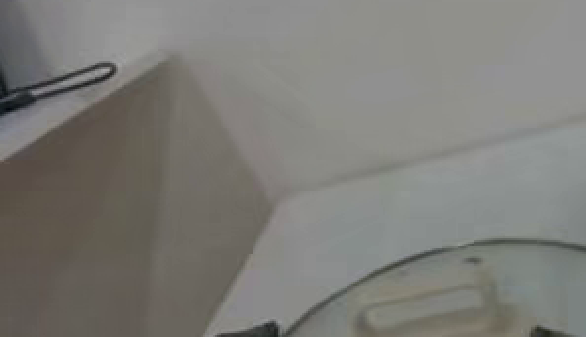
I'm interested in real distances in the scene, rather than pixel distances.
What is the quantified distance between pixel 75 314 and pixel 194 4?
0.460 meters

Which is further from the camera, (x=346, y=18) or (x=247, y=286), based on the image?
(x=346, y=18)

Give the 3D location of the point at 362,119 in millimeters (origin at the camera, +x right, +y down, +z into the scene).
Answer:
(77, -53, 704)

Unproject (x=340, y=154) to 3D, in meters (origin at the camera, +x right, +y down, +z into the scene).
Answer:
(0.055, -0.015, 0.726)

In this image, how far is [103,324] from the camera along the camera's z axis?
0.908 metres

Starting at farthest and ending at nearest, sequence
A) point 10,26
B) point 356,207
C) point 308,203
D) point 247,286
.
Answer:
point 10,26, point 308,203, point 356,207, point 247,286

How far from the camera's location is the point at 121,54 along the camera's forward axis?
750 mm

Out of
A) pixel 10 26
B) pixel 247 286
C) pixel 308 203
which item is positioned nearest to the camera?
pixel 247 286

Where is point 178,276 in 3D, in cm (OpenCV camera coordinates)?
(-14.2, 13.8, 84.8)

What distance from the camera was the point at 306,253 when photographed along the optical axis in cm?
59.9

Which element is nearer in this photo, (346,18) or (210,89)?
(346,18)

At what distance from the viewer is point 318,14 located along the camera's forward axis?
2.211ft

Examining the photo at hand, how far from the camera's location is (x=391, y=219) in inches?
23.57

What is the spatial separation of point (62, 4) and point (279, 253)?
1.219 feet

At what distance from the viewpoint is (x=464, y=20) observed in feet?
2.082

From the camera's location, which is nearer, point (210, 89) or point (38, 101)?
point (38, 101)

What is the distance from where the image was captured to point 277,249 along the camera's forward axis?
63.2cm

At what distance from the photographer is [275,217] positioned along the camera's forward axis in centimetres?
70.4

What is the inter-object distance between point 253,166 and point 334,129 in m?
0.108

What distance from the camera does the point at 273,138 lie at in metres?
0.741

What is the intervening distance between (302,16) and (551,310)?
40.8cm

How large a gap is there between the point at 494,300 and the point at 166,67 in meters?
0.499

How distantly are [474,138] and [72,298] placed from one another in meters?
0.571
